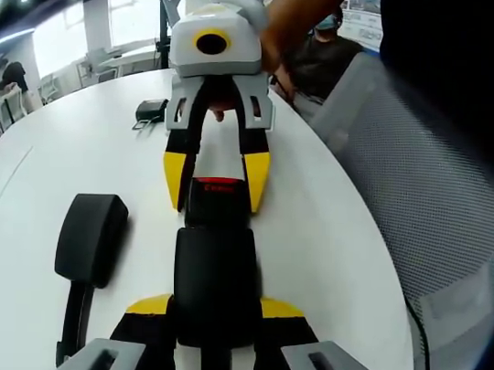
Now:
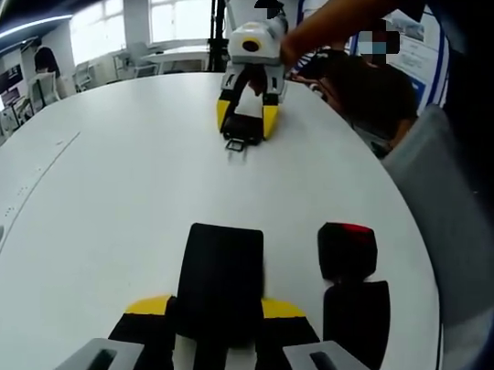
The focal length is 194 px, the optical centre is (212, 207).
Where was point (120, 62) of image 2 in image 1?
[83, 70]
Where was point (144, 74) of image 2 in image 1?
[105, 79]
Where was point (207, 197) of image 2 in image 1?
[109, 174]
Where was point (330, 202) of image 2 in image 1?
[223, 160]
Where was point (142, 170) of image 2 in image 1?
[71, 163]
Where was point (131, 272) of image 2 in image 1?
[52, 235]
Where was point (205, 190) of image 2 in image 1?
[109, 169]
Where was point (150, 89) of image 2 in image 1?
[95, 95]
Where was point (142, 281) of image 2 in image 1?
[57, 240]
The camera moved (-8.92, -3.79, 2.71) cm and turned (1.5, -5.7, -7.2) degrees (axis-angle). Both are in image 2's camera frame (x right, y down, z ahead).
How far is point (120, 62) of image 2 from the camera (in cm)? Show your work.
In image 1: (83, 70)
Lens distortion: too large to triangulate
Estimated depth: about 276.2 cm
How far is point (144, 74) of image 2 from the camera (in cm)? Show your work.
In image 1: (105, 79)
Lens distortion: too large to triangulate
Estimated depth: about 158.8 cm
